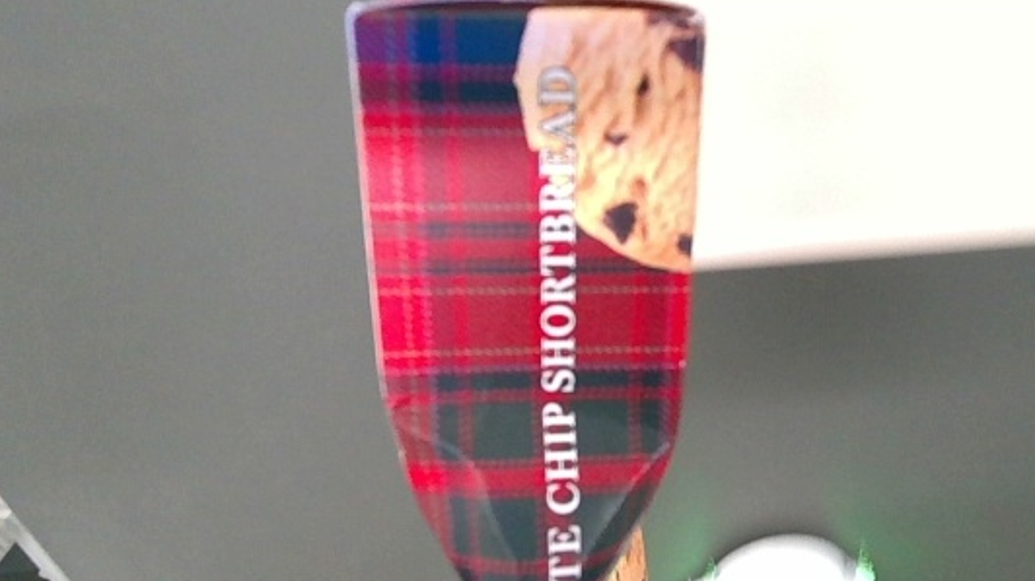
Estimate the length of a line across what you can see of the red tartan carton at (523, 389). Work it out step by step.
True size ≈ 3.9 cm
Endpoints: (382, 389), (681, 389)
Apparent size = 681 - 382 = 299 px
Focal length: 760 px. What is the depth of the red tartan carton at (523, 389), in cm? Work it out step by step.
Distance from the camera = focal length × true size / apparent size = 760 × 3.9 / 299 = 9.9 cm
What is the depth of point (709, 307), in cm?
58.5
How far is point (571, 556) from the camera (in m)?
0.102
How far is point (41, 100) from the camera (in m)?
0.461
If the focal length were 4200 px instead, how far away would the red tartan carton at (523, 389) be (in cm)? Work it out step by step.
Distance from the camera = focal length × true size / apparent size = 4200 × 3.9 / 299 = 54.8 cm
